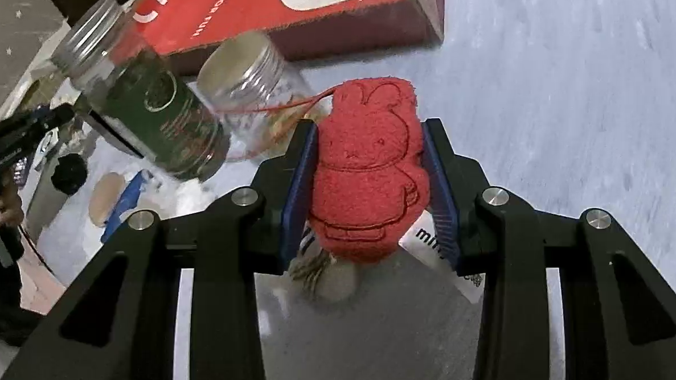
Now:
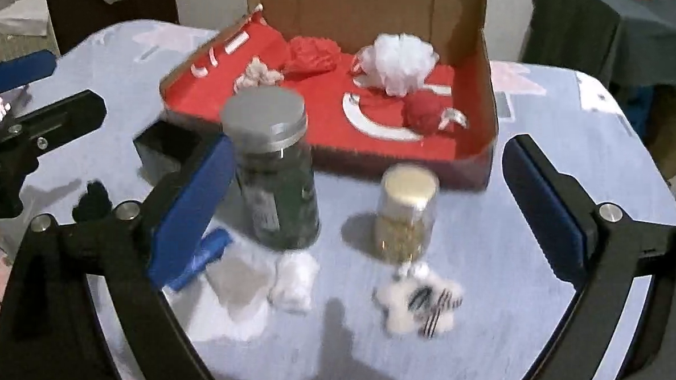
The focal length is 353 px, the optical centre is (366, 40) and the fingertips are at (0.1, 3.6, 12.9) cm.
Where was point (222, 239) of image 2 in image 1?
[138, 183]
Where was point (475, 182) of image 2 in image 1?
[421, 34]
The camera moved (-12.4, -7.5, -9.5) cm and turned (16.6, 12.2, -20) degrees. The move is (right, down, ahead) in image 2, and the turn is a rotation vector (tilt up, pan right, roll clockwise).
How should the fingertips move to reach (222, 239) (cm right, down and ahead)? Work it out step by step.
In image 1: (138, 183)
Lens distortion: too large to triangulate
Estimated depth ≈ 22.9 cm
Right of the camera ≈ -11.3 cm
Down from the camera ≈ 15.7 cm
From the fingertips = (right, down, depth) − fingertips = (-11.3, 15.7, 22.9) − (0.1, 3.6, 12.9) = (-11.4, 12.1, 10.0) cm
Between the fingers? no
